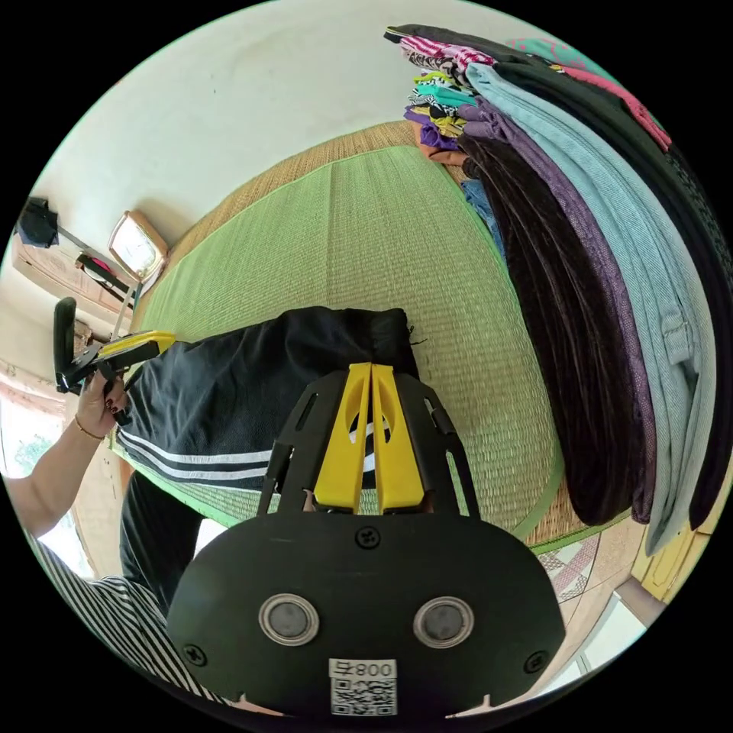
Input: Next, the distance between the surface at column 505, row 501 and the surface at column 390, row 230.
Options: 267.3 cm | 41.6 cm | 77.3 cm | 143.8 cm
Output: 41.6 cm
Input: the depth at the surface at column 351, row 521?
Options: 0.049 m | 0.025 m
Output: 0.049 m
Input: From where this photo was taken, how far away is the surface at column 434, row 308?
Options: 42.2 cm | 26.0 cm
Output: 26.0 cm
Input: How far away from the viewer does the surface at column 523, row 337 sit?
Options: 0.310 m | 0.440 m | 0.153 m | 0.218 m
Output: 0.218 m
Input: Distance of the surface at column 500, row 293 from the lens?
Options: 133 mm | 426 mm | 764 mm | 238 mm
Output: 238 mm
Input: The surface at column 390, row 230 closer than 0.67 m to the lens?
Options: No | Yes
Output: Yes
